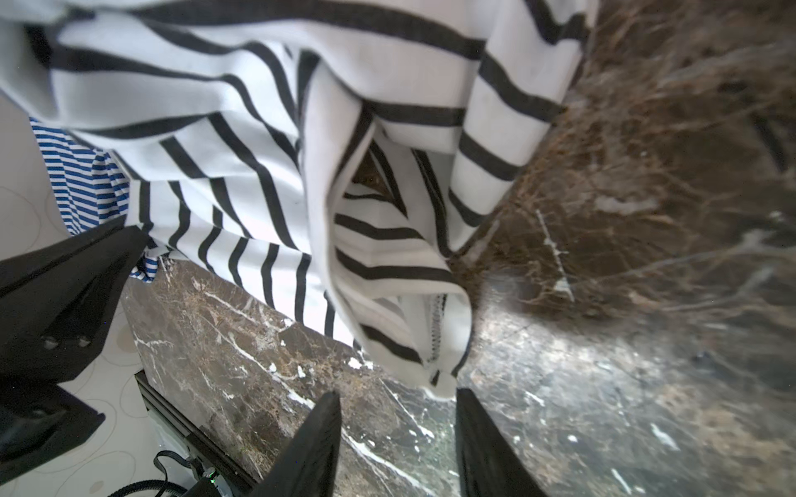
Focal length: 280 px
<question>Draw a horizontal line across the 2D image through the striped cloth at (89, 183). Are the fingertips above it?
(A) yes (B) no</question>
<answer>(B)</answer>
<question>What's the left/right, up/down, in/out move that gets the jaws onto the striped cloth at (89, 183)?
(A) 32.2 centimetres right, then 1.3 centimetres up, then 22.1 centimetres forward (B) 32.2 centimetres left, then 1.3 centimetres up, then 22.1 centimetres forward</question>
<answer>(B)</answer>
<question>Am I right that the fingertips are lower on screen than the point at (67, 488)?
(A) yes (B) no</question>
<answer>(B)</answer>
